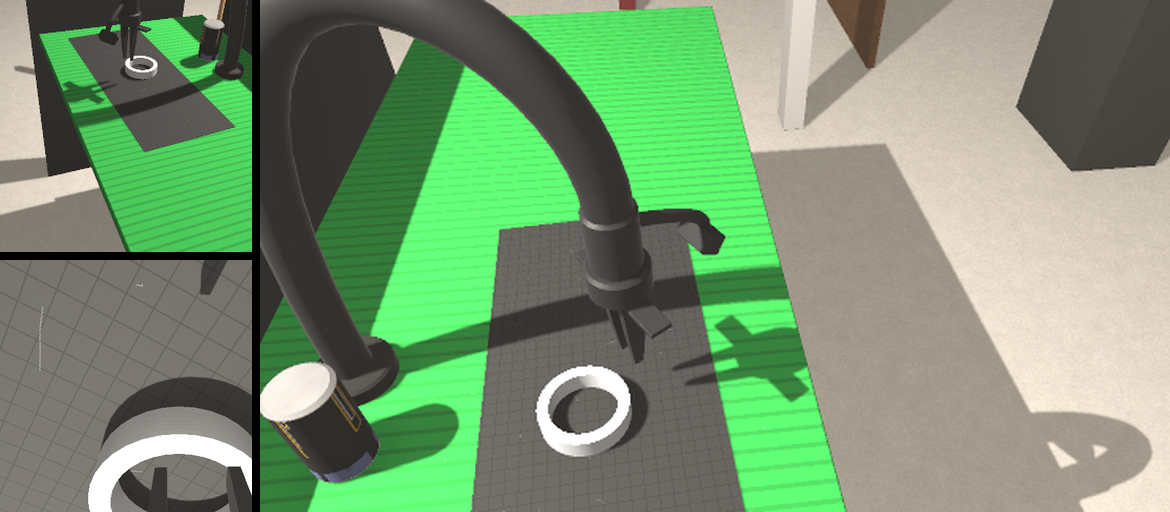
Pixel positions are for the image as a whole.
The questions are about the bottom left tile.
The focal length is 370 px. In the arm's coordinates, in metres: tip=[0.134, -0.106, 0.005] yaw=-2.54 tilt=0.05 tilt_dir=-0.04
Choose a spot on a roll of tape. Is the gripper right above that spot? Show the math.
Roll of tape: at (176, 438)
Spot straight below the gripper: (193, 384)
Gap right in the image ~ -0.009 m
Gap up in the image ~ -0.016 m
Image right, in the arm's axes = (cos(yaw), sin(yaw)) = (cos(-2.54), sin(-2.54)) = (-0.824, -0.566)
Image up, in the arm's axes = (-sin(yaw), cos(yaw)) = (0.566, -0.824)
Move = gap right * image right + gap up * image up = -0.009 * (-0.824, -0.566) + (-0.016) * (0.566, -0.824) = (-0.002, 0.018) m
Target = tip + move = (0.134, -0.106) + (-0.002, 0.018) = (0.132, -0.088) m
Length of the move = sqrt((-0.002)**2 + 0.018**2) = 0.018 m
Lined up (within 0.02 m)? 0.018 < 0.02, so yes
